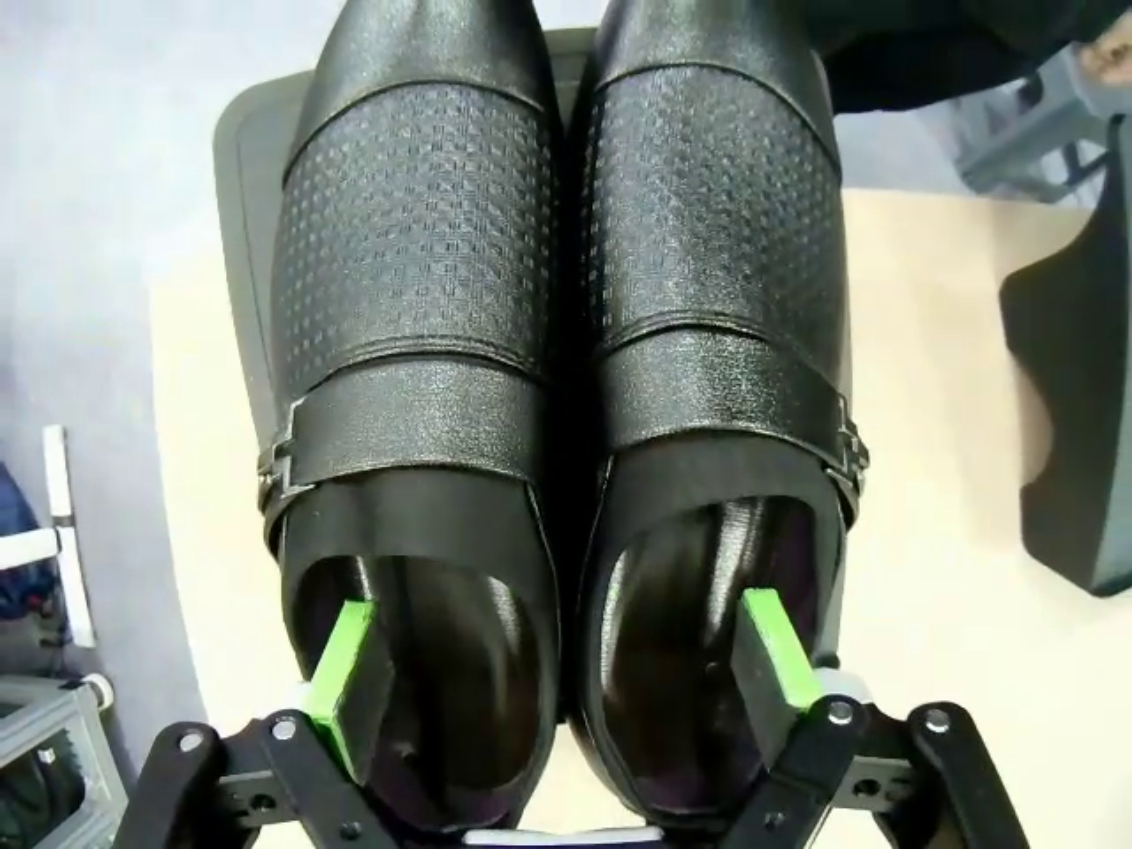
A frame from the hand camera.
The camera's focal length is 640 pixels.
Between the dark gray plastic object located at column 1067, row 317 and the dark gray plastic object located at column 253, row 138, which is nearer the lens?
Between the dark gray plastic object located at column 1067, row 317 and the dark gray plastic object located at column 253, row 138, the nearer to the camera turns out to be the dark gray plastic object located at column 253, row 138.

